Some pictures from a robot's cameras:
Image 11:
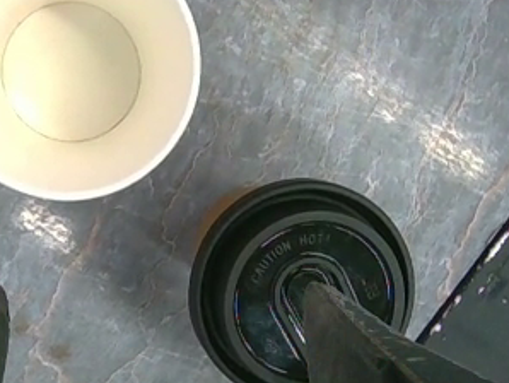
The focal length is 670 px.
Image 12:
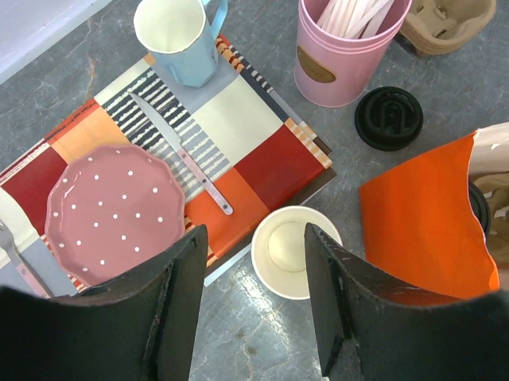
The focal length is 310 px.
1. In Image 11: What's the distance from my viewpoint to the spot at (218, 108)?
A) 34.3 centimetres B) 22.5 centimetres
A)
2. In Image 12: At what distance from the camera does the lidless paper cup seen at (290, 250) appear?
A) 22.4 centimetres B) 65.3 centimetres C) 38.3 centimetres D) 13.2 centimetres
C)
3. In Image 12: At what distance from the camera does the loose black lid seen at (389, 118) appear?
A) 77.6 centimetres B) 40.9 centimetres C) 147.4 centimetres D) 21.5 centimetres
B)
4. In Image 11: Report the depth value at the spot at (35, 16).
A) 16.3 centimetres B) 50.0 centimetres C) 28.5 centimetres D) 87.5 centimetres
C)
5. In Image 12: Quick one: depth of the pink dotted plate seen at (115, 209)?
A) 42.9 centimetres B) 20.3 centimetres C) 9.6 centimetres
A)
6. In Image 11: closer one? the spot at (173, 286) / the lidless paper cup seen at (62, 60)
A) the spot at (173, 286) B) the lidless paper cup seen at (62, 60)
B)
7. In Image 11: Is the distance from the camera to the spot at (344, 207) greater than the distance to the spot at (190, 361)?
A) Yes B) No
B)
